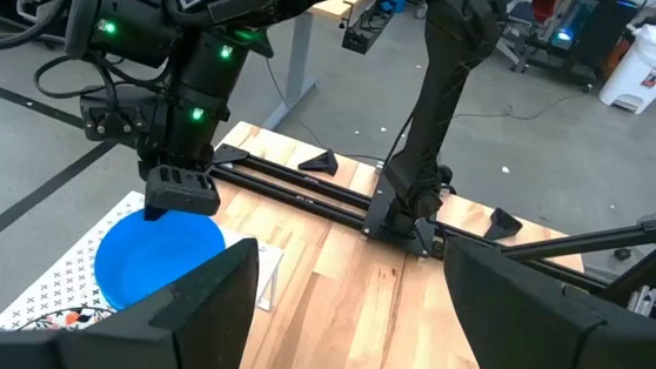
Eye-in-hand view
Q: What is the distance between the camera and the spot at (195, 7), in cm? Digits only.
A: 27.5
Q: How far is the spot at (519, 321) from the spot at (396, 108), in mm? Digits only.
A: 2745
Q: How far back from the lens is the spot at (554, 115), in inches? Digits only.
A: 123.5
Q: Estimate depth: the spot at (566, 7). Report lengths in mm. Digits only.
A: 3601
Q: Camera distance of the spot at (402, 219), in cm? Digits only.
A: 66.3
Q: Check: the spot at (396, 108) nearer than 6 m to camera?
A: Yes.
